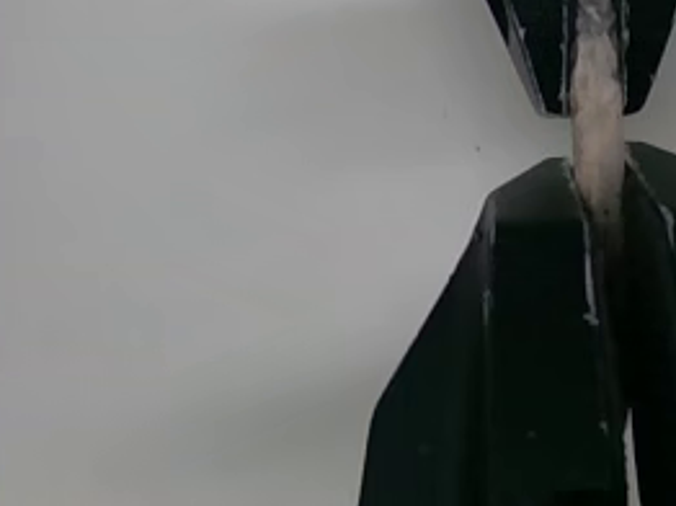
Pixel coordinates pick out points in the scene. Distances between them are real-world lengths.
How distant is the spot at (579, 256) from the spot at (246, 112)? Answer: 3.7in.
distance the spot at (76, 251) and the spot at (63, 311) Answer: 0.3in.
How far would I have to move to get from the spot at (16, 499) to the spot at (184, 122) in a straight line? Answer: 2.3in.
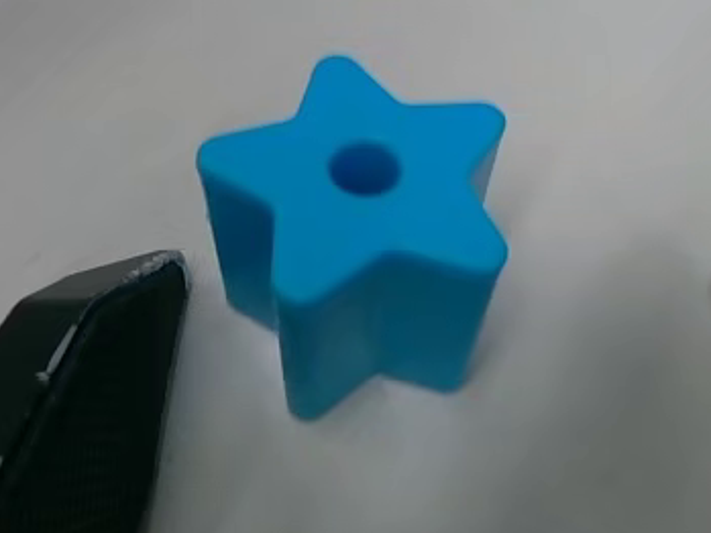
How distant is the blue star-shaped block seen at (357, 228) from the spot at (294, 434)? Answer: 1.1in.
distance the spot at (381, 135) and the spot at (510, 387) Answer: 1.3in.
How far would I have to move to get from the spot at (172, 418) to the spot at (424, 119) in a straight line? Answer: 1.8in.
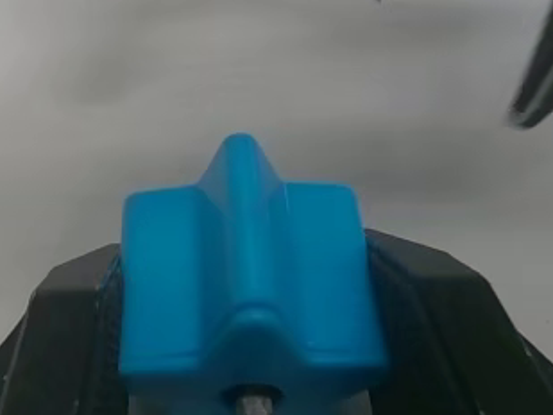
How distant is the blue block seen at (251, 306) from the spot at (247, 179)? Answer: 0.7in.
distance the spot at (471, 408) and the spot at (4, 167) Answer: 3.7in.
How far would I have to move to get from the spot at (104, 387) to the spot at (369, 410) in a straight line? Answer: 1.8in.
